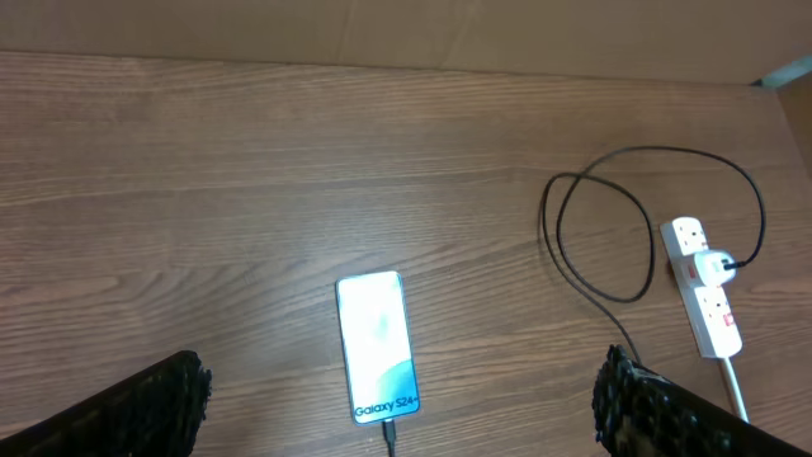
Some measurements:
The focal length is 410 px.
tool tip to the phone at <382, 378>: 15.3 inches
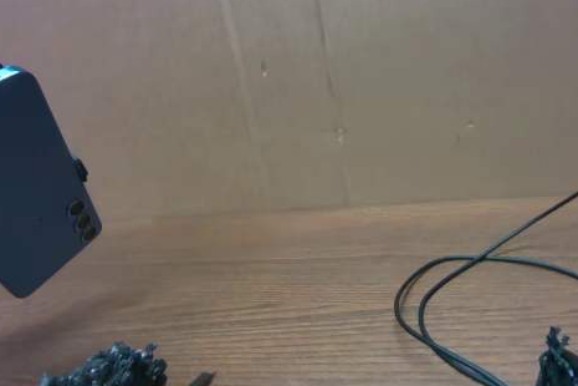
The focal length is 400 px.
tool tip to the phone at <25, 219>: 10.2 inches
